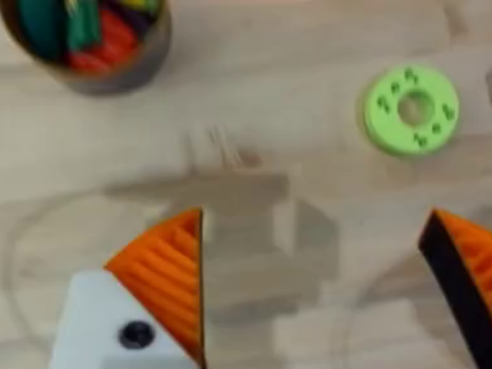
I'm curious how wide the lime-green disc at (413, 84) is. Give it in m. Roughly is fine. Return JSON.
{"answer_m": 0.09}

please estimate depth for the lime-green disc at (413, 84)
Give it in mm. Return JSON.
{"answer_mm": 483}

